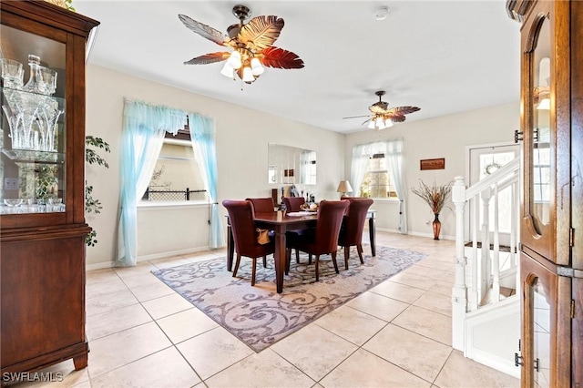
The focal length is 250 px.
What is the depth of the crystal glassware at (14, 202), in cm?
142.8
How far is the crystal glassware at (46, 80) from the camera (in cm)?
150.7
